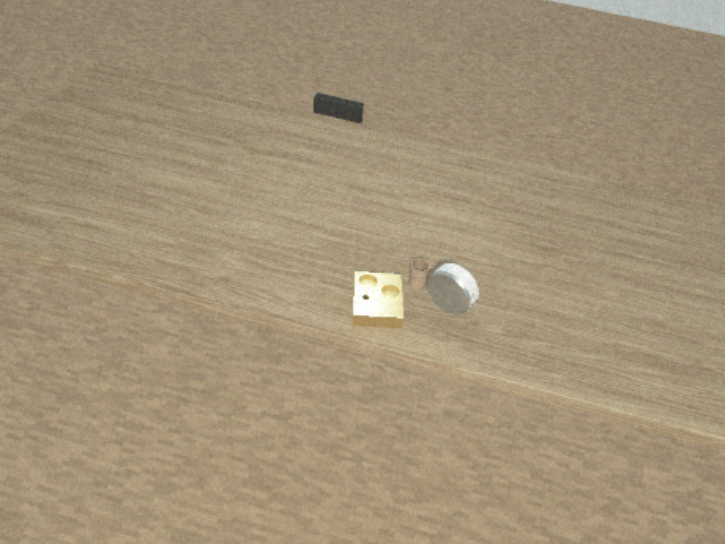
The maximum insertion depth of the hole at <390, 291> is 1 cm.
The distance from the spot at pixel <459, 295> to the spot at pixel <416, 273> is 9 cm.
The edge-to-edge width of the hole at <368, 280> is 3 cm.
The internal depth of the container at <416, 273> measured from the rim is 4 cm.
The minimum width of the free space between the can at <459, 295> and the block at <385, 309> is 4 cm.
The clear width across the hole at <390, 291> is 3 cm.
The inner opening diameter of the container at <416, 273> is 3 cm.
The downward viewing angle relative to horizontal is 44 deg.
